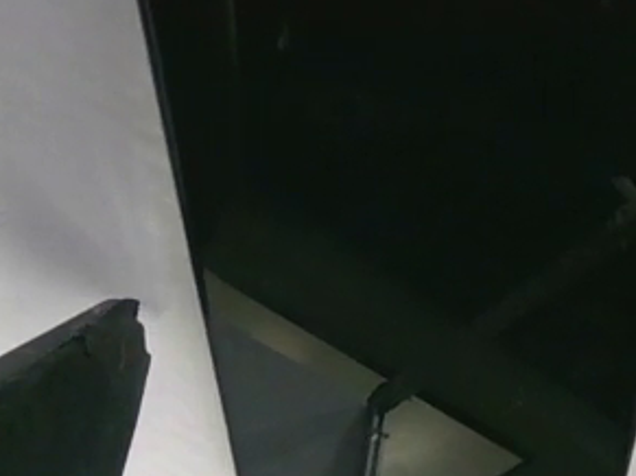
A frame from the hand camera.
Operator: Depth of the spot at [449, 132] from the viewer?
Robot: 12.8 centimeters
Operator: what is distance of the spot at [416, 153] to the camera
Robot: 13.1 centimeters
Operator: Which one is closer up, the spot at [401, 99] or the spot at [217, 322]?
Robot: The spot at [401, 99]
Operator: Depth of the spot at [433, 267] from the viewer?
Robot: 14.4 centimeters
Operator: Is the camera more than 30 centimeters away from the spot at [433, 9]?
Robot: No
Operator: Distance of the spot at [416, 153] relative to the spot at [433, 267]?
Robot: 2.1 centimeters
